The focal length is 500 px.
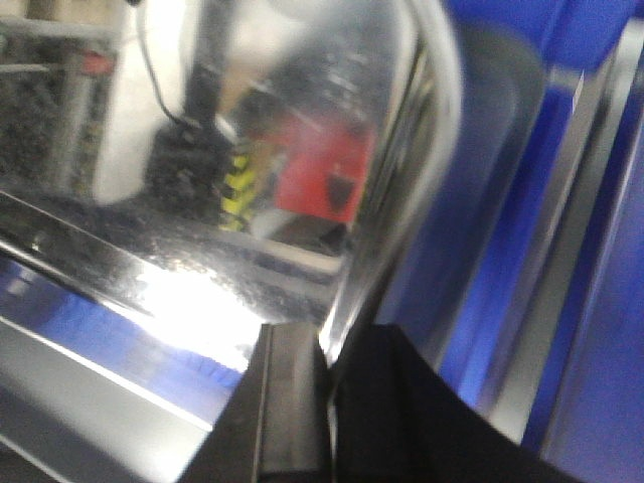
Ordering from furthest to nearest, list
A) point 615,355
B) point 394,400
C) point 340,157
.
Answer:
point 615,355, point 340,157, point 394,400

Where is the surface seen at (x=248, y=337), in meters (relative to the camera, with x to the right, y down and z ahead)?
(-0.025, 0.038, 0.170)

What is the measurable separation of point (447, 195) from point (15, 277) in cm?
21.1

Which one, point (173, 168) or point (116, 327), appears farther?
point (116, 327)

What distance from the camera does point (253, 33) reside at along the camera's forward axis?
16.1 centimetres

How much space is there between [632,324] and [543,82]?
11.3 cm

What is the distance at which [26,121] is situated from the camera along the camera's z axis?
0.657ft

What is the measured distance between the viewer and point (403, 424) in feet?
0.264

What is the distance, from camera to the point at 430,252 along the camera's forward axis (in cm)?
22.6

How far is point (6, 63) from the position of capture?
0.204 m

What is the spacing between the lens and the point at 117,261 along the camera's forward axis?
18.4cm

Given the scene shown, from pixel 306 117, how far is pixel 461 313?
0.116 metres

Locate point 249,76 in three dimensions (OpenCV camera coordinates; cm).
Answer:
(-2.4, -4.9, 16.2)

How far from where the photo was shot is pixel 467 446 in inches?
2.74

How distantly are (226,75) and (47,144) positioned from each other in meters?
0.086

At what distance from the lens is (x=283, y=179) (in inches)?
6.47

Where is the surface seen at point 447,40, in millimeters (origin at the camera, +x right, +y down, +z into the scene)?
(39, -57, 154)

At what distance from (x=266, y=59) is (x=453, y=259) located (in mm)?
123

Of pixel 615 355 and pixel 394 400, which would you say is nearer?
pixel 394 400

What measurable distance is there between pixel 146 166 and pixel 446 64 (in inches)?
4.25

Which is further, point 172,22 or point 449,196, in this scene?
point 449,196

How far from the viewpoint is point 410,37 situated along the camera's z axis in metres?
0.146

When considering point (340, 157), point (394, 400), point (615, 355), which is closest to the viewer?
point (394, 400)
